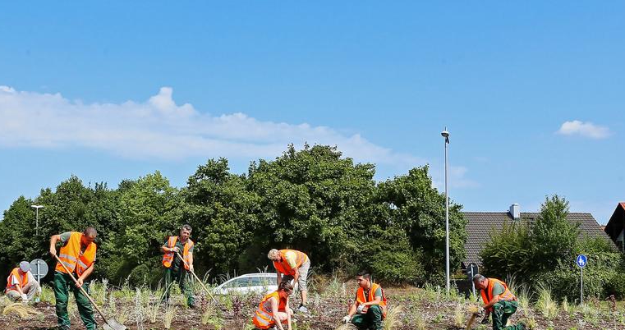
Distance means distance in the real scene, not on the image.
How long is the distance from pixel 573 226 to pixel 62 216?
38.7 meters

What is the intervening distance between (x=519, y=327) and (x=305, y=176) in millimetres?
26814

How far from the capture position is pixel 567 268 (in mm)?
36833

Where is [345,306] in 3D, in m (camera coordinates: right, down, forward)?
(0.61, 2.64, 15.24)

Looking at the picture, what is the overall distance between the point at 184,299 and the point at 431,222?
27653 mm

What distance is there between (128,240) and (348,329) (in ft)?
133

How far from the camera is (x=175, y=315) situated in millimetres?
13345

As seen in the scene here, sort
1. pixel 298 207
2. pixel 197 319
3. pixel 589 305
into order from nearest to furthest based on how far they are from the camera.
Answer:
pixel 197 319 < pixel 589 305 < pixel 298 207

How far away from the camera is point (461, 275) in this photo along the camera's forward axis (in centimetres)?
4351

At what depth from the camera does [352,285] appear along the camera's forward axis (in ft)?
78.1

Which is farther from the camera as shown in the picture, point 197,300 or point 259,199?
point 259,199

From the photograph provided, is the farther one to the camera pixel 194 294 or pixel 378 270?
pixel 378 270

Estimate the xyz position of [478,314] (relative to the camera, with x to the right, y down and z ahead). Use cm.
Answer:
(282, 256, 1398)

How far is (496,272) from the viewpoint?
40.7m

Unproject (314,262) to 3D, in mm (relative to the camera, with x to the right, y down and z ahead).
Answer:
(111, 4680, 39287)

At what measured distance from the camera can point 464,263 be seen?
4312 cm

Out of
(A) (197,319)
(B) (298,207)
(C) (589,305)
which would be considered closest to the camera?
(A) (197,319)

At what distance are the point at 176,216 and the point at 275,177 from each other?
8.34m

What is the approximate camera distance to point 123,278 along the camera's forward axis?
50.5m

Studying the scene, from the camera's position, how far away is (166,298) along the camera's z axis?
1472cm

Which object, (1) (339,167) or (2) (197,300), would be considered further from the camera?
(1) (339,167)

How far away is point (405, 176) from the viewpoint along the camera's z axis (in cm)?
4245

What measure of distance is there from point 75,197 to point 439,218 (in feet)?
108
